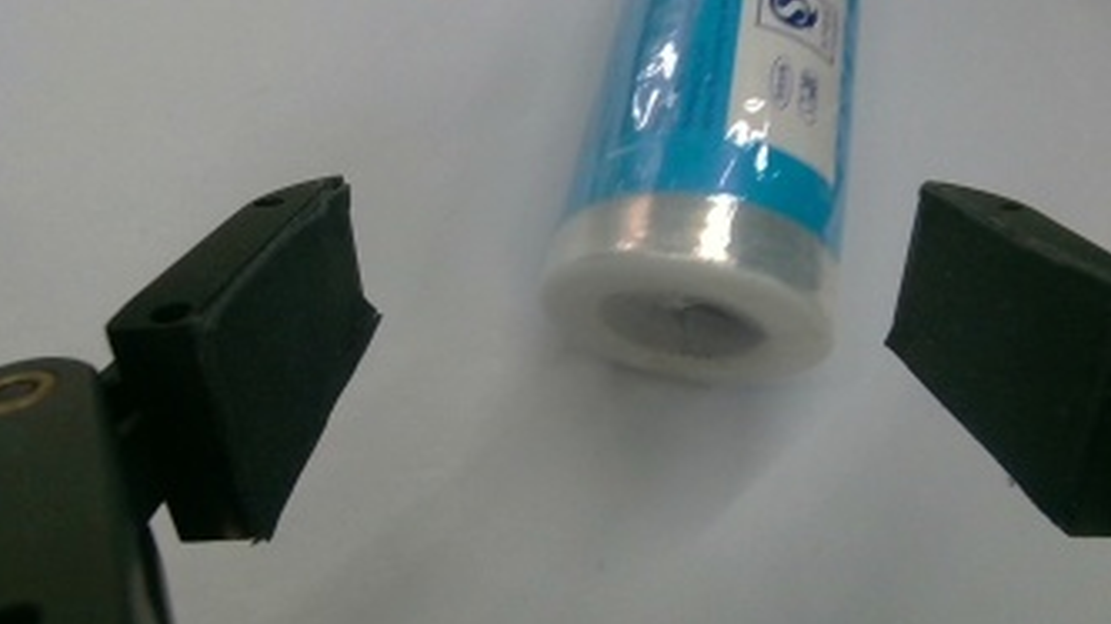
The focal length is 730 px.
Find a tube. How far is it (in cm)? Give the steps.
Position in the image: (718, 141)
Opposite edges: (599, 120), (845, 142)
Apparent size = sqrt((845 - 599)**2 + (142 - 120)**2) = 247 px
Real size ~ 5.0 cm
Depth = focal length * real size / apparent size = 730 * 5.0 / 247 = 14.8 cm
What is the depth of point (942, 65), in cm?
22.7
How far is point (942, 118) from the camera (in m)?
0.218
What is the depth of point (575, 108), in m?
0.205
